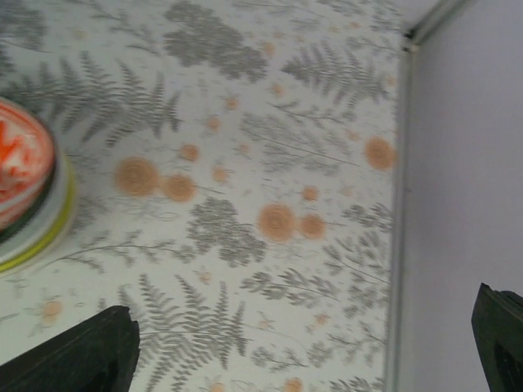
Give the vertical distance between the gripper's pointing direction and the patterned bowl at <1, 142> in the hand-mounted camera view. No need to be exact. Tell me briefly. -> It's 11 millimeters up.
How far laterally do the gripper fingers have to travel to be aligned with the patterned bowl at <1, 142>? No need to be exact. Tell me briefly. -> Probably 190 millimeters left.
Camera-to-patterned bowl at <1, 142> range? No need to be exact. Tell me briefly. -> I'd estimate 216 millimeters.
